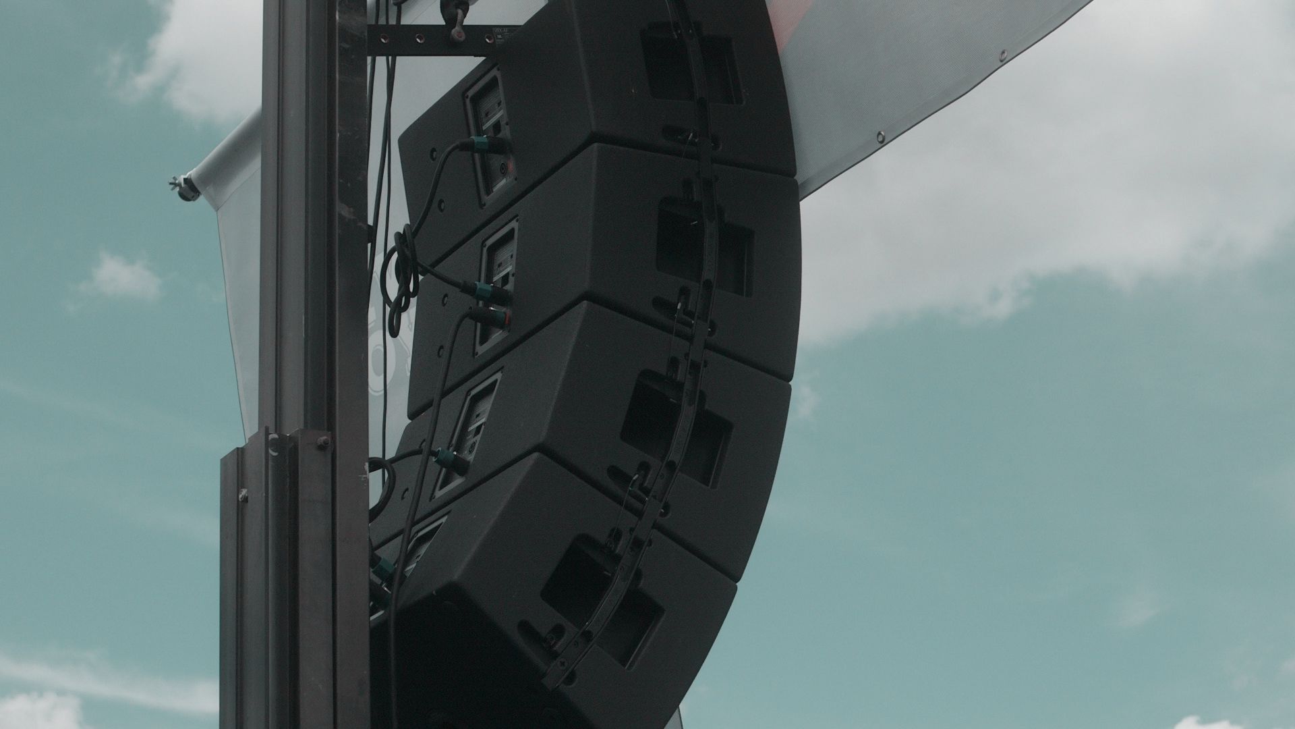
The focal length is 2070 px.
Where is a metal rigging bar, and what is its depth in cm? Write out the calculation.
Pixel: (437, 40)
Endpoints: (369, 40), (516, 32)
Apparent span = sqrt((516 - 369)**2 + (40 - 32)**2) = 147 px
Real span ~ 27.5 cm
Depth = focal length * real span / apparent span = 2070 * 27.5 / 147 = 387.2 cm
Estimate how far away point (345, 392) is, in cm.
333.0
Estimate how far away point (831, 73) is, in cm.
416.1
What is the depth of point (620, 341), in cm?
373.7
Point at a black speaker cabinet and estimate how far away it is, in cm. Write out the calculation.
Pixel: (612, 430)
Endpoints: (417, 419), (778, 447)
Apparent span = sqrt((778 - 417)**2 + (447 - 419)**2) = 362 px
Real span ~ 66.2 cm
Depth = focal length * real span / apparent span = 2070 * 66.2 / 362 = 378.5 cm
